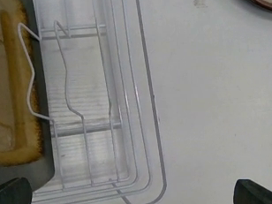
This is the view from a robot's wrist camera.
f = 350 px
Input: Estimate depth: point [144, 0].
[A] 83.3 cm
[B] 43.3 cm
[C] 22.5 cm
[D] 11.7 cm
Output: [B]
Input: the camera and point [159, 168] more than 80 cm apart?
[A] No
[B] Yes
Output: [A]
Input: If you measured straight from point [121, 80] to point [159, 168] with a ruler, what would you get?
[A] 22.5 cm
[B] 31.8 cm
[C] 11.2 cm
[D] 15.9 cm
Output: [C]
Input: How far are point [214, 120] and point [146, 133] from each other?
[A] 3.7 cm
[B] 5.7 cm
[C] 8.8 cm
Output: [C]
